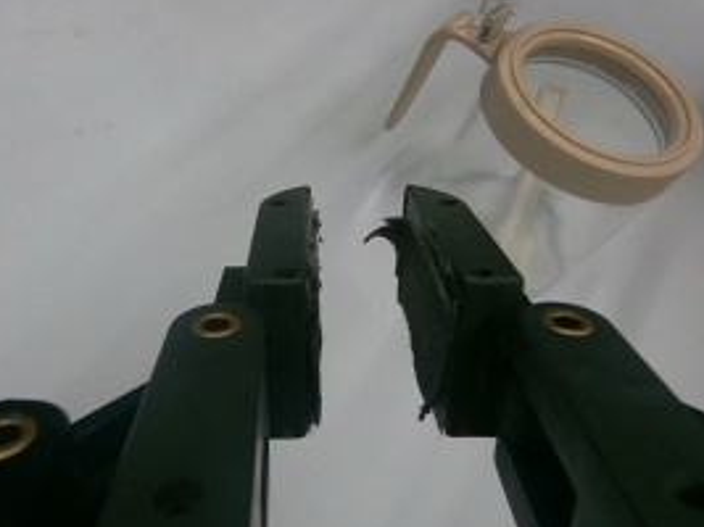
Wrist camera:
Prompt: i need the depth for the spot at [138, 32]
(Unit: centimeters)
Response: 30

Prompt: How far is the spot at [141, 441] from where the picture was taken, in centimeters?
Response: 6

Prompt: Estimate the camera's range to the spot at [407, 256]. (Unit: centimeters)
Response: 11

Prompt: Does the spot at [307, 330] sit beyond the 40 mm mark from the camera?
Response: Yes.

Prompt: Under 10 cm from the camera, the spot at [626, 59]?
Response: No.

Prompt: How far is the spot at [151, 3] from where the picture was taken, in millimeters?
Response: 319

